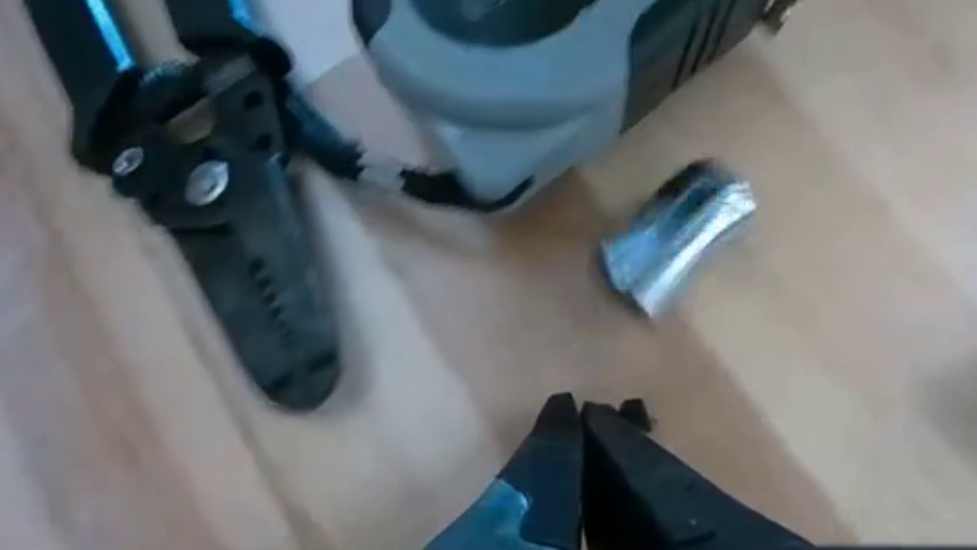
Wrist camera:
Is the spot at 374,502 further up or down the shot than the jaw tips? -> Down.
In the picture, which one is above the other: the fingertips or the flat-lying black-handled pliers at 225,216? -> The flat-lying black-handled pliers at 225,216.
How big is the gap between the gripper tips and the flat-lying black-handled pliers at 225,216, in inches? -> Approx. 3 inches.
